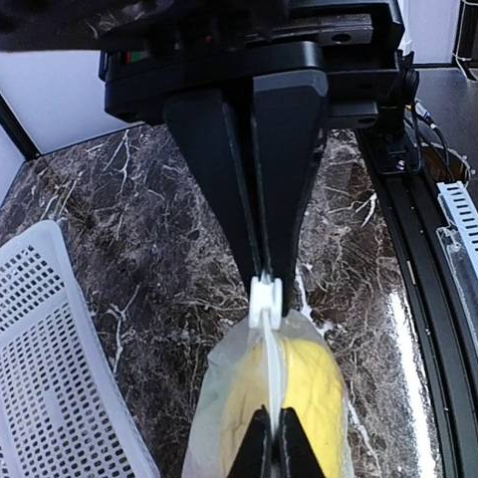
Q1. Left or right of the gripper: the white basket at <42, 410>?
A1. left

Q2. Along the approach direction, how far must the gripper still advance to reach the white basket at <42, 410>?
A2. 13.9 centimeters

